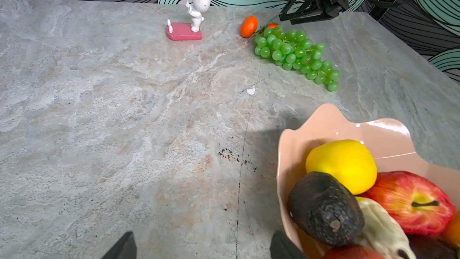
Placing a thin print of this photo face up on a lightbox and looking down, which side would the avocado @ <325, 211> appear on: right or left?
right
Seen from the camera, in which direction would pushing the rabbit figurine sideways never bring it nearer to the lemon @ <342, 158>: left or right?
left
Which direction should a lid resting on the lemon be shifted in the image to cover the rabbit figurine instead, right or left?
left
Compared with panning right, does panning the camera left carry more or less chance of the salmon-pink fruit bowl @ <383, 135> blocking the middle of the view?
less
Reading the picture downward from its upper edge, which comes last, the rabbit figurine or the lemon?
the lemon
